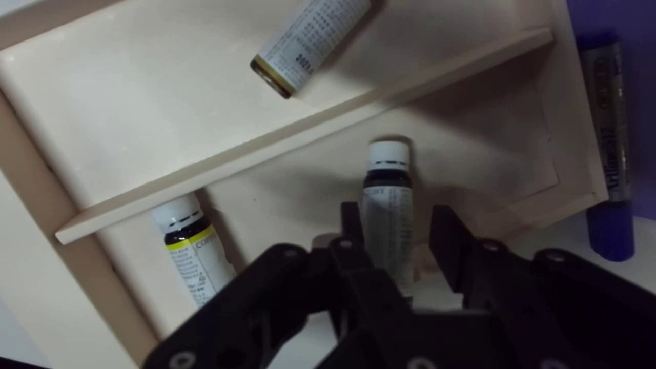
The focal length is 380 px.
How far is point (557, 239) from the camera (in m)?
0.22
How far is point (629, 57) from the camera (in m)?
0.20
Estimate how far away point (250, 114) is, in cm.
18.6
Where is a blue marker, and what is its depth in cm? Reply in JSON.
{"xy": [611, 214], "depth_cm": 20.2}
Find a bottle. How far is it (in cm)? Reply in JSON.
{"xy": [192, 241], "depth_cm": 17.9}
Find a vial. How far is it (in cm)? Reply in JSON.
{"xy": [290, 58], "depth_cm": 16.1}
